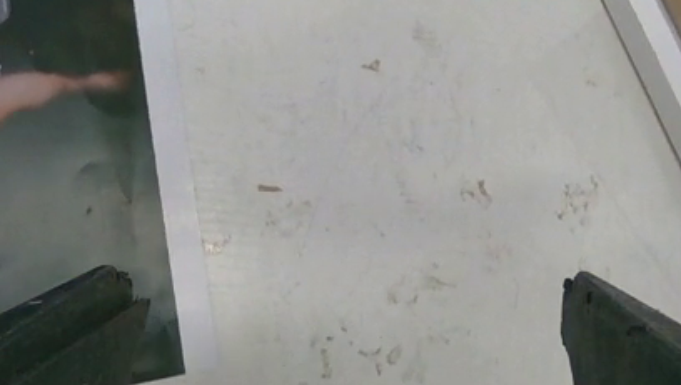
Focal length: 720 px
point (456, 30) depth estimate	42.7 centimetres
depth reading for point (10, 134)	34.4 centimetres
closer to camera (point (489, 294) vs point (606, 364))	Point (606, 364)
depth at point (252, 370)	36.6 centimetres
